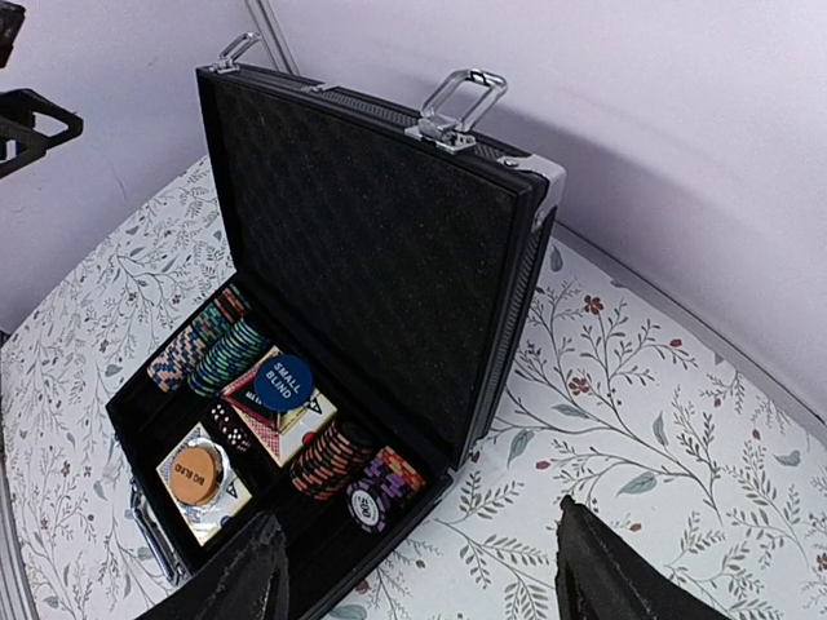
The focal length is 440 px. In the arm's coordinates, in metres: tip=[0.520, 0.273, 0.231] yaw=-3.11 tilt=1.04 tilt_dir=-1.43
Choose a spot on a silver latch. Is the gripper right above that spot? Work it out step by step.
Silver latch: pixel (441, 129)
Going straight down, the gripper lands at: (481, 554)
Error right in the picture ≈ 0.013 m (measured in the arm's xy plane; from this camera angle, the point appears left of the landing spot)
Error up in the picture ≈ 0.133 m
Picture right, in the arm's axes = (cos(yaw), sin(yaw)) = (cos(-3.11), sin(-3.11)) = (-1.000, -0.032)
Picture up, in the arm's axes = (-sin(yaw), cos(yaw)) = (0.032, -1.000)
Move = error right × picture right + error up × picture up = 0.013 × (-1.000, -0.032) + 0.133 × (0.032, -1.000) = (-0.009, -0.133) m
Goal = tip + move = (0.520, 0.273) + (-0.009, -0.133) = (0.511, 0.140) m
Distance to move = √((-0.009)² + (-0.133)²) = 0.133 m
Lined up (within 0.02 m)? 0.133 ≥ 0.02, so no
